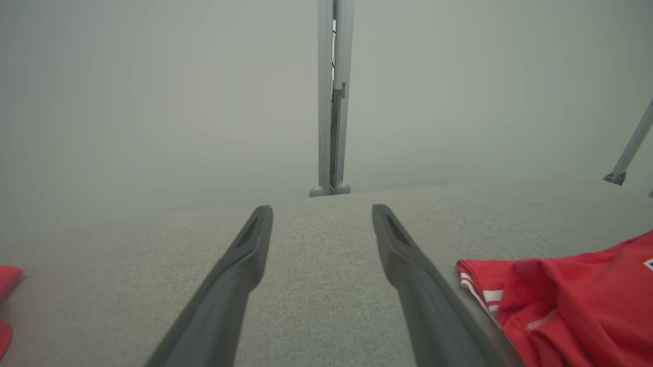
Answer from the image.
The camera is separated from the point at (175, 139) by 569 mm.
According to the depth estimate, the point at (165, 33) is 471 mm from the camera.
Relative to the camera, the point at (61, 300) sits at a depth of 215 mm.
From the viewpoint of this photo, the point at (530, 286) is 185 mm away.
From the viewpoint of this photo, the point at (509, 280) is 196 mm away.
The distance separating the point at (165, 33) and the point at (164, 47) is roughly 26 mm.
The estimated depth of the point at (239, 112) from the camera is 566 mm.
